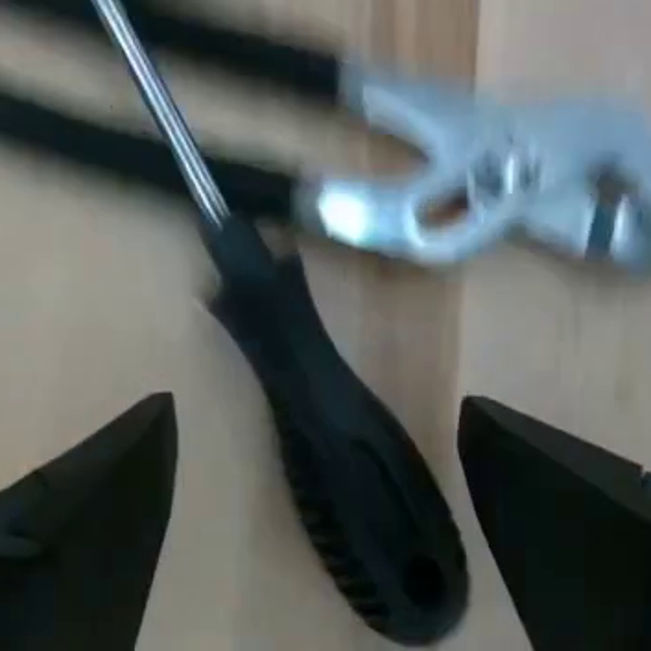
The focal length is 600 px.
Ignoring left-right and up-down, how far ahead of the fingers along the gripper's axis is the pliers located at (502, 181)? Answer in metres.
0.046 metres
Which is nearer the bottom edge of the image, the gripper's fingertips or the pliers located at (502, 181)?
the gripper's fingertips
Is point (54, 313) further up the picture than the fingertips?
yes
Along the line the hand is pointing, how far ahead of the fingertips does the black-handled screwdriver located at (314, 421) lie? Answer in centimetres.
0.6 centimetres
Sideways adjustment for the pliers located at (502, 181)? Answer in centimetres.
4.4 centimetres right
